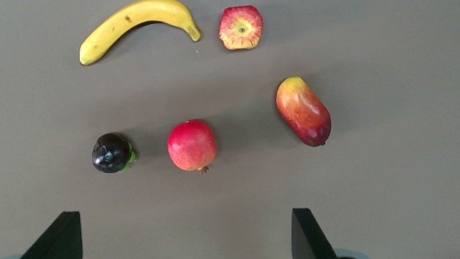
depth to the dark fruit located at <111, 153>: 55 cm
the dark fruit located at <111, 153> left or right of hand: left
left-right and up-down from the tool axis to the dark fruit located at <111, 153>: left 15 cm, down 8 cm
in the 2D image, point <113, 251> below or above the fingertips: below
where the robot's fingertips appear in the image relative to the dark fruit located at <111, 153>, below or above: below
